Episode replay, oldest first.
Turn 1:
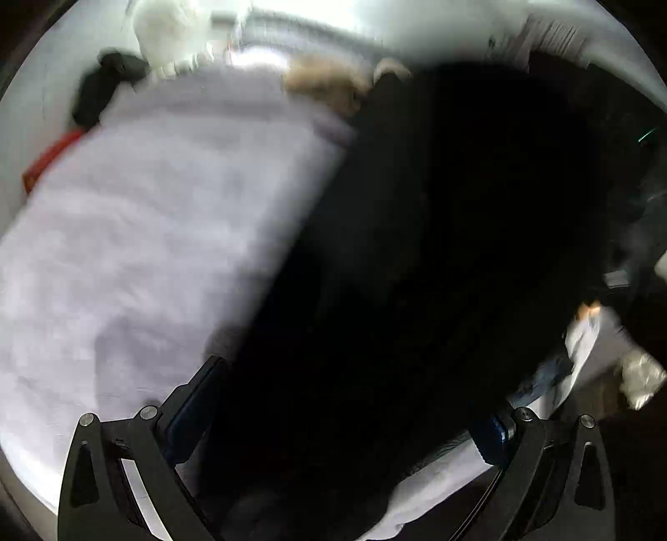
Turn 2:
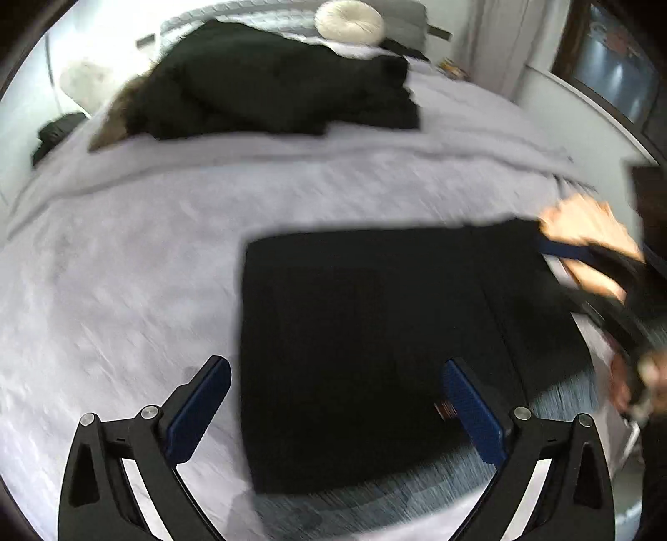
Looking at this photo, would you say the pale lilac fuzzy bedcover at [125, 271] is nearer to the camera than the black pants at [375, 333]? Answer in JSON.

{"value": false}

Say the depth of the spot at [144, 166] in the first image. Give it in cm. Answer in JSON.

{"value_cm": 18.8}

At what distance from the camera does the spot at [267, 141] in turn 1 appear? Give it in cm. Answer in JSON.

{"value_cm": 29.8}

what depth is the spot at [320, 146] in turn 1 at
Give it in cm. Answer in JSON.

{"value_cm": 34.5}

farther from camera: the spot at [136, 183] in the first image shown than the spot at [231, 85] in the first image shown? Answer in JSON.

{"value": false}

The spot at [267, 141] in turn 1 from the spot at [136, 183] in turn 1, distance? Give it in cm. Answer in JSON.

{"value_cm": 18.4}

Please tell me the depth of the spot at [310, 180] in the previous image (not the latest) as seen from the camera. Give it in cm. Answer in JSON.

{"value_cm": 27.6}

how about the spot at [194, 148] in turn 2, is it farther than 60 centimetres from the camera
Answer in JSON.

{"value": false}

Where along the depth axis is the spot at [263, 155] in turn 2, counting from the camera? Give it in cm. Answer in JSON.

{"value_cm": 27.6}

